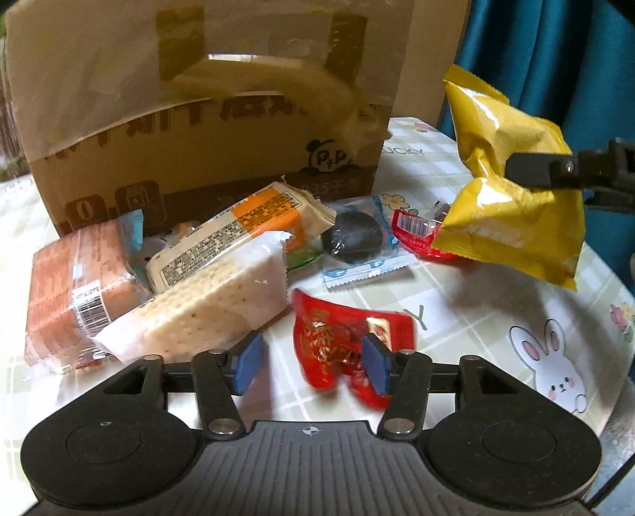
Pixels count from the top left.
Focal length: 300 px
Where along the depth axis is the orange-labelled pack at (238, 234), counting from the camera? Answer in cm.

approximately 16.2 cm

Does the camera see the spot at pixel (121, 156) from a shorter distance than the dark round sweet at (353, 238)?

yep

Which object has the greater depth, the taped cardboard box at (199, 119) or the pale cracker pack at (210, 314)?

the taped cardboard box

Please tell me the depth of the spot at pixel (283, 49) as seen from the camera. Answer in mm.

approximately 151 mm

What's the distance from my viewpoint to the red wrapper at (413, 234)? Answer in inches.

approximately 9.1 in

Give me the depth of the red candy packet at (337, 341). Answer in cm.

approximately 14.5 cm

